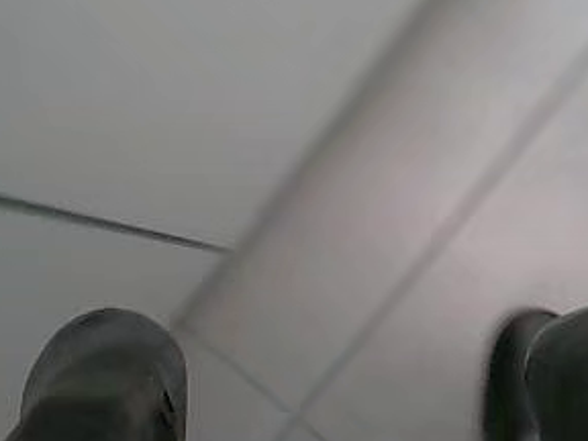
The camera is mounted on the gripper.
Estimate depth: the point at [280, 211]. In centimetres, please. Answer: 64.2 centimetres
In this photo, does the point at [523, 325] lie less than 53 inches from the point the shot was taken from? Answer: yes
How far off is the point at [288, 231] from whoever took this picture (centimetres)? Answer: 64.1 centimetres
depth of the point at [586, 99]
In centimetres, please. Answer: 61.8 centimetres
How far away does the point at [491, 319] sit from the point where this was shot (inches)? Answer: 24.5 inches
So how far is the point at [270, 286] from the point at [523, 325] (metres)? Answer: 0.193 metres
